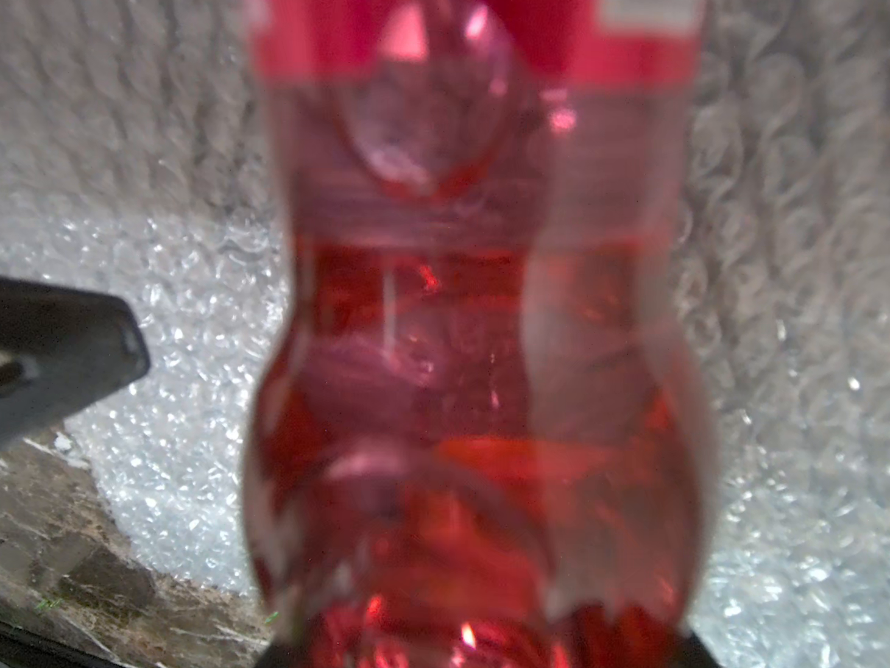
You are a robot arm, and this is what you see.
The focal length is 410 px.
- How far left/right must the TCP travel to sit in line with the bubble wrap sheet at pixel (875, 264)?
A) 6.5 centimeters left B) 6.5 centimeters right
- B) 6.5 centimeters right
